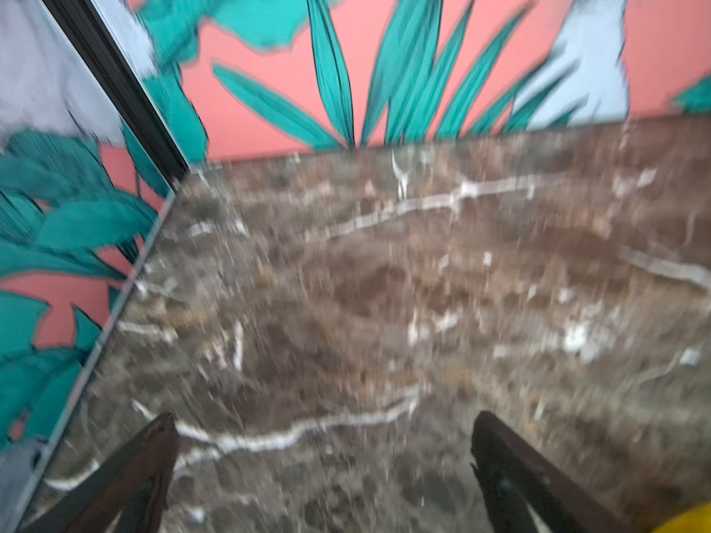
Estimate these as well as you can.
the spot at x=97, y=397 z distance from camera (cm) = 23.4
camera range to the spot at x=277, y=431 (cm) = 21.5
range to the spot at x=226, y=84 (cm) = 34.4
